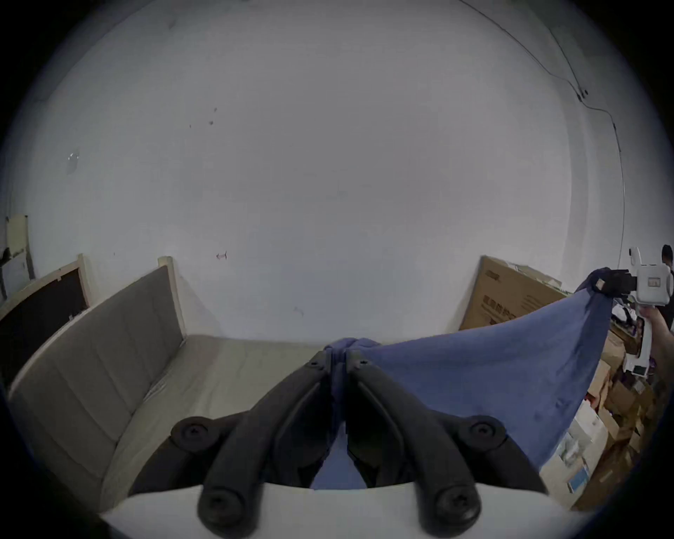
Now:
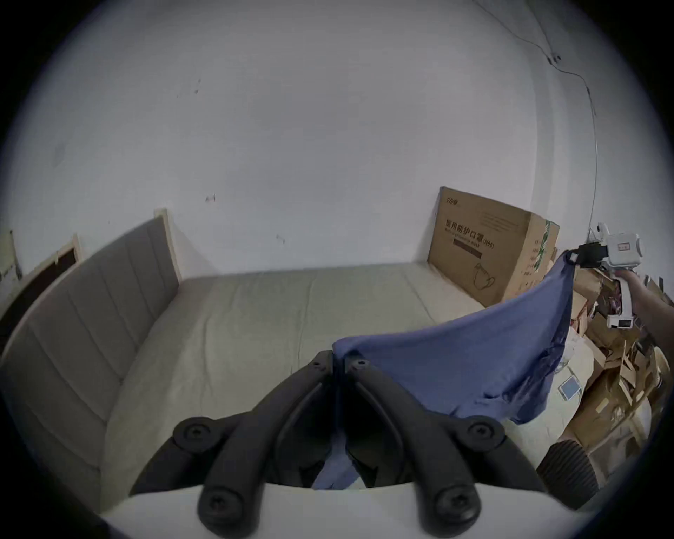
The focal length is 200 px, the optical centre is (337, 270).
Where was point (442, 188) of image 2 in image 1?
[483, 258]
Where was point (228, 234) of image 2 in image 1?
[238, 298]
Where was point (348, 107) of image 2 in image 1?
[390, 161]
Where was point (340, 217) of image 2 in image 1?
[369, 292]
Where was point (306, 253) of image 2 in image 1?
[326, 328]
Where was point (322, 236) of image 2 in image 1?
[346, 311]
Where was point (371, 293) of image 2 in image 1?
hidden
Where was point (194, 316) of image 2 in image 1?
[194, 391]
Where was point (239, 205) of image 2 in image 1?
[254, 268]
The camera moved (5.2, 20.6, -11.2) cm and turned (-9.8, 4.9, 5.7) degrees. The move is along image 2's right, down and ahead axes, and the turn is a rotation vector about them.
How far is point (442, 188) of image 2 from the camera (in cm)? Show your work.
Match in image 1: (483, 258)
Lens distortion: too large to triangulate
Depth by eye ≈ 104.5 cm
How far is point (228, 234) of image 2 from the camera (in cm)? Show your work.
Match in image 1: (238, 298)
Lens distortion: too large to triangulate
Depth by eye ≈ 87.4 cm
